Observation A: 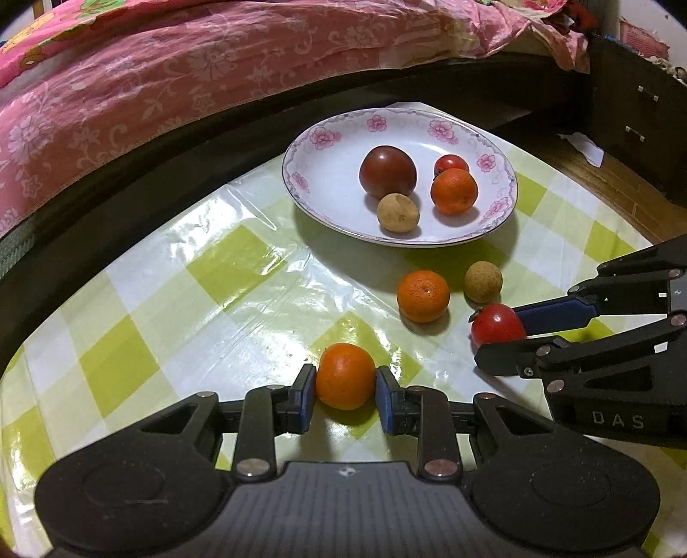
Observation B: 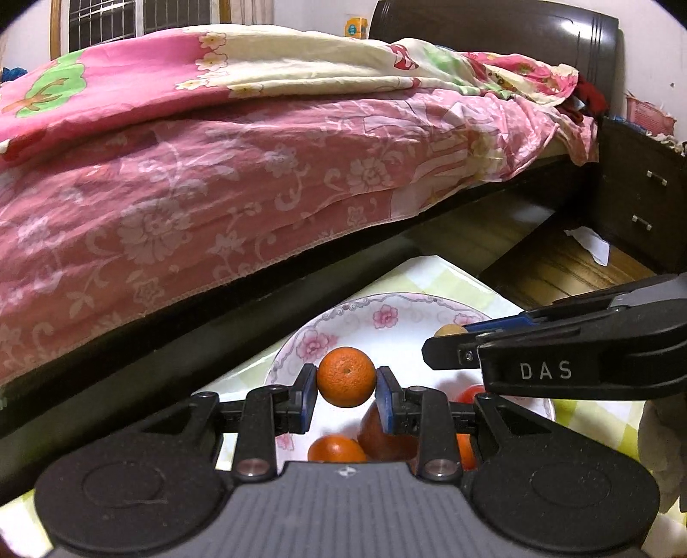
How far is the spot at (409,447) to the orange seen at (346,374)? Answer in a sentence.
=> I'd say 5.5 cm.
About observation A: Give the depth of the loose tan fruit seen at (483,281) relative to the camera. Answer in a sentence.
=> Its depth is about 17.9 cm.
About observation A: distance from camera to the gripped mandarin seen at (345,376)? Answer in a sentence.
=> I'd estimate 14.0 cm.
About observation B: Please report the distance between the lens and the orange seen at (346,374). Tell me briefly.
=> 14.3 cm, roughly.
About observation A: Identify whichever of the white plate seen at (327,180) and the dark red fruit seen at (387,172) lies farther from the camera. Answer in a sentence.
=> The white plate is the more distant one.
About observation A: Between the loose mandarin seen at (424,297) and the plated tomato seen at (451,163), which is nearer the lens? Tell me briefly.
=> The loose mandarin, it seems.
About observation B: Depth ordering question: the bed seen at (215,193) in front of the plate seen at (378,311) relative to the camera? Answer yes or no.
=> yes
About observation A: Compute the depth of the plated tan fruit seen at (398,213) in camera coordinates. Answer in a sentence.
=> The camera is 20.1 cm from the plated tan fruit seen at (398,213).
